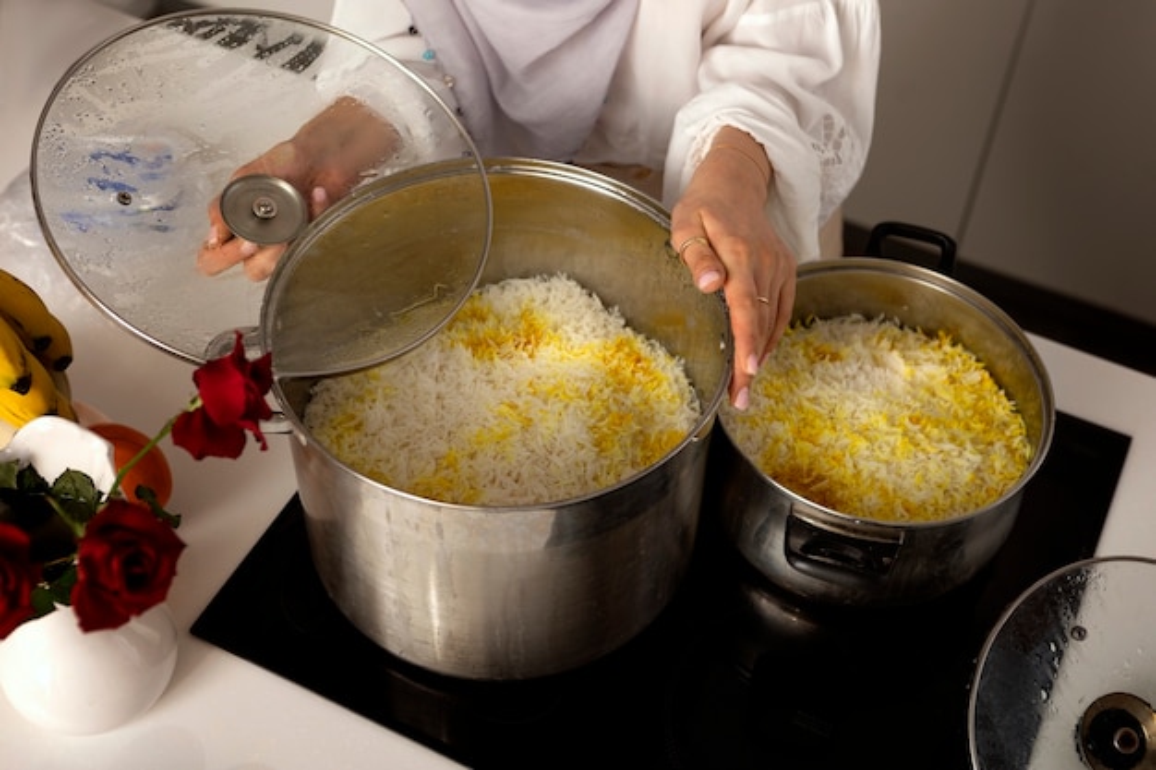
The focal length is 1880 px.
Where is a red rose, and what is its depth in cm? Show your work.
Position in the image: (122, 565)
Opposite edges: (89, 630), (150, 510)
Apparent size = sqrt((150 - 89)^2 + (630 - 510)^2) = 135 px
Actual size: about 7.7 cm
Distance from the camera = focal length * actual size / apparent size = 1880 * 7.7 / 135 = 107.2 cm
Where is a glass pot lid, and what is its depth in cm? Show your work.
Position in the image: (191, 157)
Opposite edges: (39, 124), (479, 268)
Apparent size = sqrt((479 - 39)^2 + (268 - 124)^2) = 463 px
Actual size: about 32.1 cm
Distance from the camera = focal length * actual size / apparent size = 1880 * 32.1 / 463 = 130.3 cm
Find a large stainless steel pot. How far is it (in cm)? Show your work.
Position in the image: (541, 549)
Opposite edges: (468, 674), (590, 176)
Apparent size = sqrt((590 - 468)^2 + (674 - 176)^2) = 513 px
Actual size: about 34.1 cm
Distance from the camera = focal length * actual size / apparent size = 1880 * 34.1 / 513 = 125.0 cm
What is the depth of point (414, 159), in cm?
136.1
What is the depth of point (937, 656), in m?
1.331
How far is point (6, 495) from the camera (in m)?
1.141
